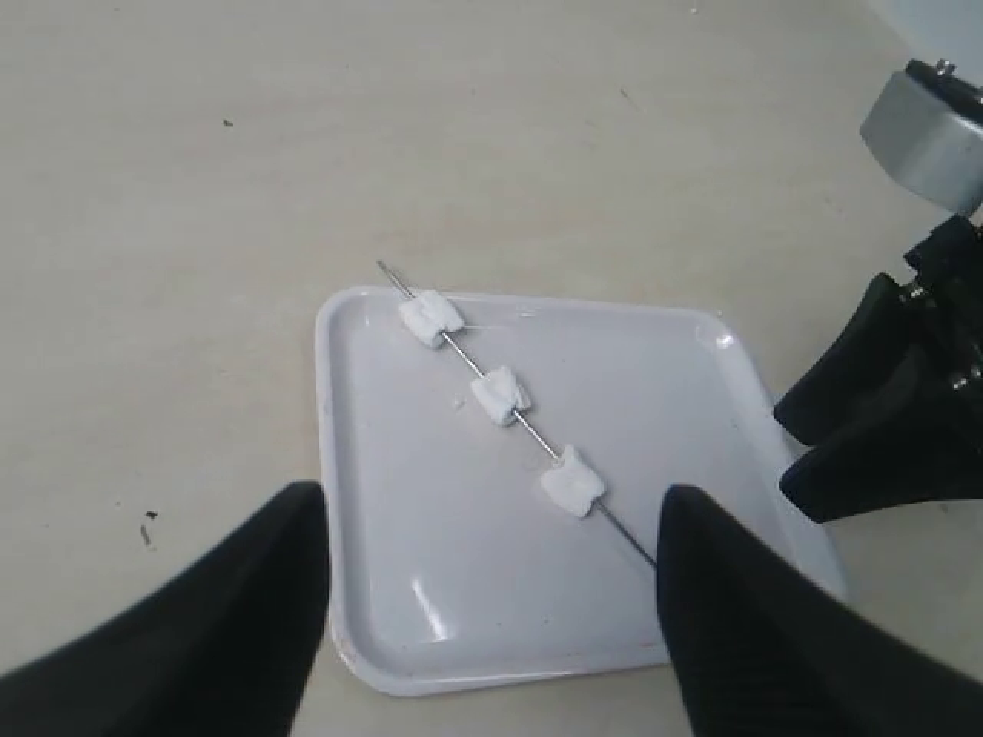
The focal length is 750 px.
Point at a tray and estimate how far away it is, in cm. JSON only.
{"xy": [463, 616], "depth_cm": 31.9}
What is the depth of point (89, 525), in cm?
29.7
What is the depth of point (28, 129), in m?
0.40
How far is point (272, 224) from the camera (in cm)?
41.2
